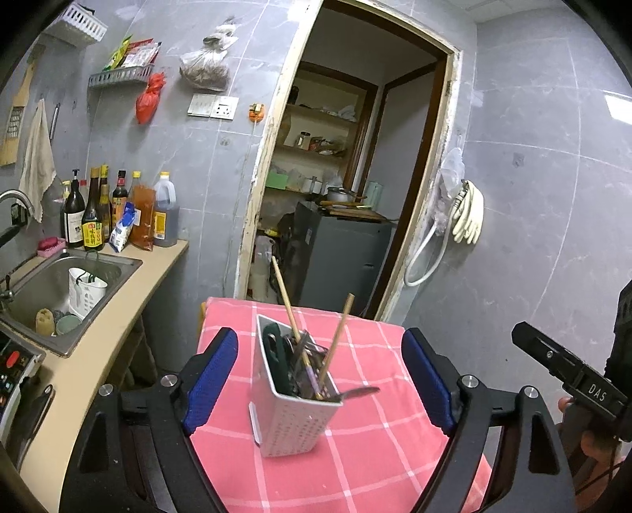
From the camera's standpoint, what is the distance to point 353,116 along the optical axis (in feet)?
6.052

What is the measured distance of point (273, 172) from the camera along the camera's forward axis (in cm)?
181.9

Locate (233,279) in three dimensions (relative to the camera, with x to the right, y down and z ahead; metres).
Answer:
(-0.328, 0.052, 0.911)

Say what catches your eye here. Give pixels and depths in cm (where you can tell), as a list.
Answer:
- white perforated utensil holder (292, 426): 20.4 cm
- dark green handle (275, 351): 23.5 cm
- steel sink (59, 284)
- pink checked cloth (375, 454): 26.9 cm
- white caddy (84, 292)
- spoon (362, 392)

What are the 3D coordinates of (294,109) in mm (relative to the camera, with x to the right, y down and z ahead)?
(-193, -1355, 1765)

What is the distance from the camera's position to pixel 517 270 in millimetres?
612

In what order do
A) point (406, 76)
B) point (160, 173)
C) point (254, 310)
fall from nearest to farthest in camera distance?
point (254, 310)
point (160, 173)
point (406, 76)

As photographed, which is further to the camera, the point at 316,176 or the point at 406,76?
the point at 316,176

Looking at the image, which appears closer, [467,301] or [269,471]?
[269,471]

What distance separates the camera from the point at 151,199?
593 millimetres

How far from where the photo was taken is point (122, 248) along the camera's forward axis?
0.589 m

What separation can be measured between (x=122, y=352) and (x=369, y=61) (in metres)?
2.648

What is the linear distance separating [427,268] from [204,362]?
3.688 feet

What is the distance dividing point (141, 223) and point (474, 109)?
1424mm

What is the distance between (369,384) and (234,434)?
0.860 ft

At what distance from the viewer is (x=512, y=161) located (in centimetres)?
62.1

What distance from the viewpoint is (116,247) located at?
0.571 metres

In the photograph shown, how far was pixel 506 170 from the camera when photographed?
25.83 inches
